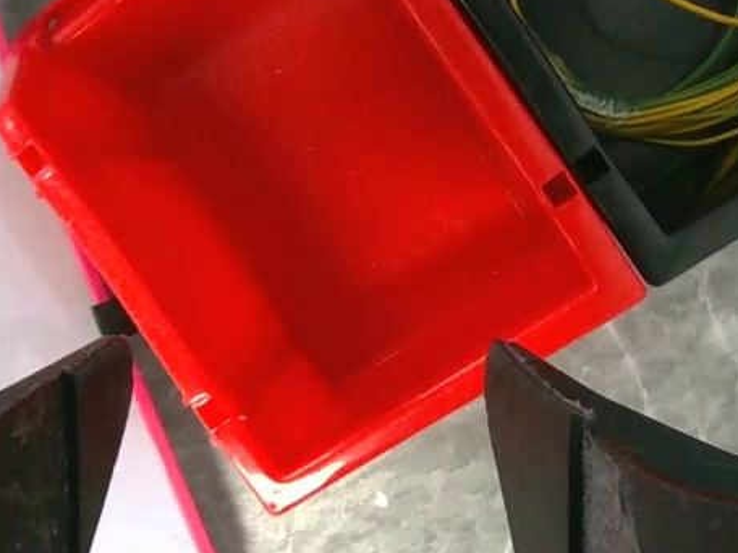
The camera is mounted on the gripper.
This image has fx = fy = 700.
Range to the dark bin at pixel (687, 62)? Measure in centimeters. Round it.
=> Approximately 24 centimeters
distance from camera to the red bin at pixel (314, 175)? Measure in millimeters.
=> Approximately 261 millimeters
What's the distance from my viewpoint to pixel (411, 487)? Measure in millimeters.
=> Approximately 274 millimeters
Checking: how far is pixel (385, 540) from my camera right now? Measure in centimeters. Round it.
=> Approximately 28 centimeters
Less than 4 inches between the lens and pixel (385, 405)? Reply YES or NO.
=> NO
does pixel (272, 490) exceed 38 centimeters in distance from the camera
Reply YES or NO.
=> NO
